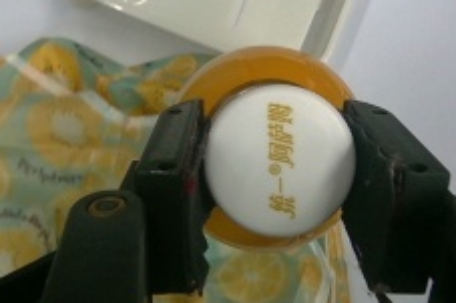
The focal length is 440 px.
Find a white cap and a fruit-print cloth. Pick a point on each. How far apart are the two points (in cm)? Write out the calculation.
White cap: pixel (278, 167), depth ≈ 9.3 cm
Fruit-print cloth: pixel (39, 137), depth ≈ 24.8 cm
Difference across the image ≈ 12.0 cm
Depth difference = 24.8 - 9.3 = 15.5 cm
Distance = √(difference across the image² + depth difference²) = √(12.0² + 15.5²) = 19.6 cm
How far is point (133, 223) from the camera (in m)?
0.069
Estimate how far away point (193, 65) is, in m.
0.308
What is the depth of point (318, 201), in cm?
9.3
